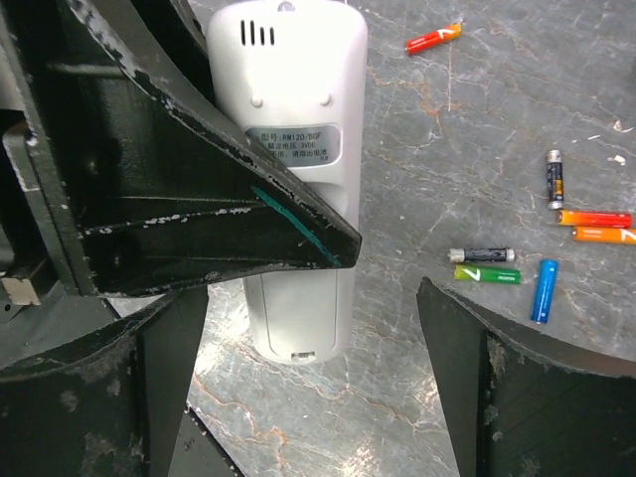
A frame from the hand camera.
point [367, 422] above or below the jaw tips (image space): Below.
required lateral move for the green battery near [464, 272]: Right.
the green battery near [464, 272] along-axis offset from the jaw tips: 7.0 centimetres.
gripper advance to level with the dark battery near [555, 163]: 12.9 centimetres.
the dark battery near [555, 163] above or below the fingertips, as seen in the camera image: Above.
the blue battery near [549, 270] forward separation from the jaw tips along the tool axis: 6.5 centimetres.
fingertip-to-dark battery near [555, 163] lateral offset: 17.1 centimetres to the right.
